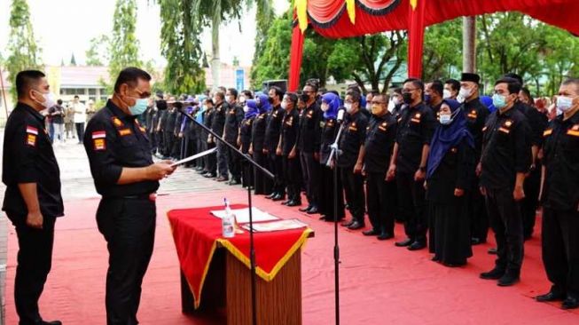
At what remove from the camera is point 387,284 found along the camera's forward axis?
17.0 feet

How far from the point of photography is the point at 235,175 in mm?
11438

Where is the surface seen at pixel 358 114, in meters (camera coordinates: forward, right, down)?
(7.23, 0.79, -0.54)

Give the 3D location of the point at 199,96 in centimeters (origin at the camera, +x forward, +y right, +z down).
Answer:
(1519, -214, -158)

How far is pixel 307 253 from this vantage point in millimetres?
6262

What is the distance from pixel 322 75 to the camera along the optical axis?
67.5ft

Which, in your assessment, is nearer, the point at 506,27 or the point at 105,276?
the point at 105,276

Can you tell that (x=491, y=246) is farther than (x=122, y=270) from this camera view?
Yes

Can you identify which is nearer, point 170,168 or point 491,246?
point 170,168

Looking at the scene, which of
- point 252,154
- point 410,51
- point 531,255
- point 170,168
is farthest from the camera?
point 252,154

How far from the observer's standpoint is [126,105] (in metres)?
3.62

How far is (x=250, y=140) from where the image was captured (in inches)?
416

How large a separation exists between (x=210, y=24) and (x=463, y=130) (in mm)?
12946

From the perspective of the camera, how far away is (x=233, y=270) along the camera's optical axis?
371 centimetres

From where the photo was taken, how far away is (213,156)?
12.6 metres

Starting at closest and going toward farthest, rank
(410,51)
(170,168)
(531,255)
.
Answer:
1. (170,168)
2. (531,255)
3. (410,51)

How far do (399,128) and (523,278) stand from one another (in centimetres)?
192

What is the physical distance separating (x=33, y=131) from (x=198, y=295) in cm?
144

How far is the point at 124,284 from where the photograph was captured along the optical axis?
3.62m

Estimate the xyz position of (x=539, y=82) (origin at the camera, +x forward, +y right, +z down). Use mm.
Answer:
(27359, 10740, -3447)

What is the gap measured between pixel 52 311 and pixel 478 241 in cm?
418

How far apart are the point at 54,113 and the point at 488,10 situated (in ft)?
46.5

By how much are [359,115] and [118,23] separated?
1795 centimetres
